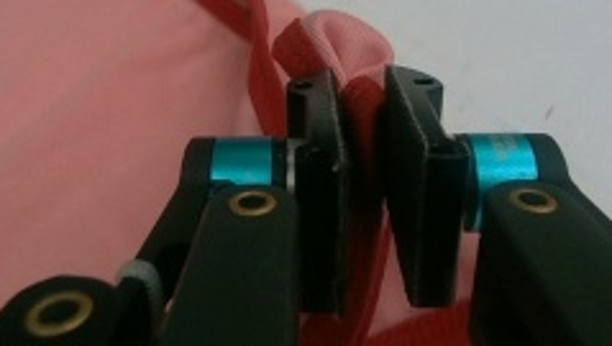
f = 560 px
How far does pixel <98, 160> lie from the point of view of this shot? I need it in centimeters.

About 17.1 centimeters

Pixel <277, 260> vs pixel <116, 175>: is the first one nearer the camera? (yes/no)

Yes

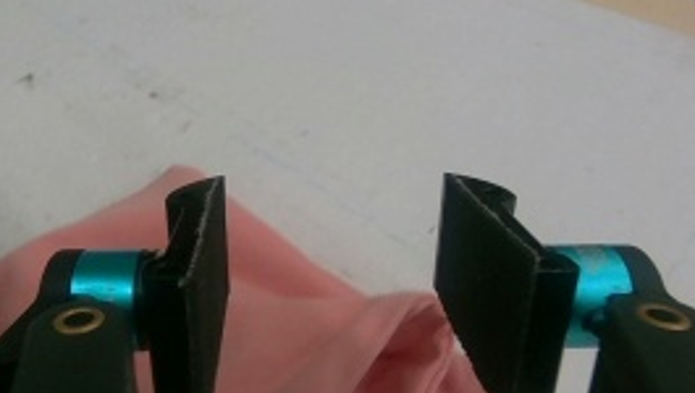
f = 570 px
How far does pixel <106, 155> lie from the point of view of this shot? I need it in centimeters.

About 25.0 centimeters

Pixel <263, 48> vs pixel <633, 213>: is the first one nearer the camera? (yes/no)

No

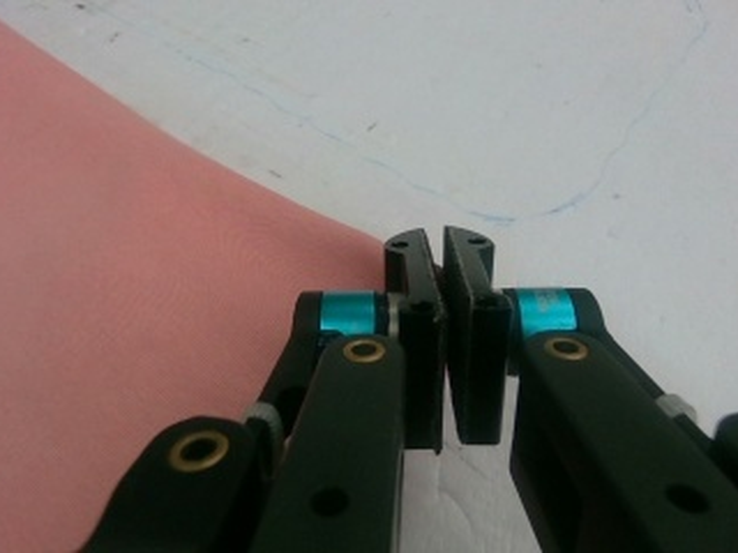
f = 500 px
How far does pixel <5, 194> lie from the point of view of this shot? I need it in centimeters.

About 16.7 centimeters

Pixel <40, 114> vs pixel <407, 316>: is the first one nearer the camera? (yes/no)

No

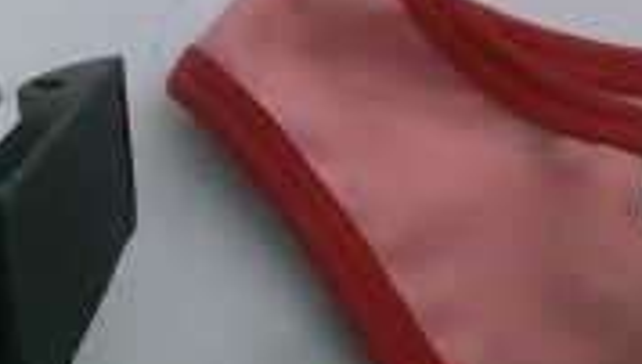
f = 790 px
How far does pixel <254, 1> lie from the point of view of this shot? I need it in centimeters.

About 14.4 centimeters

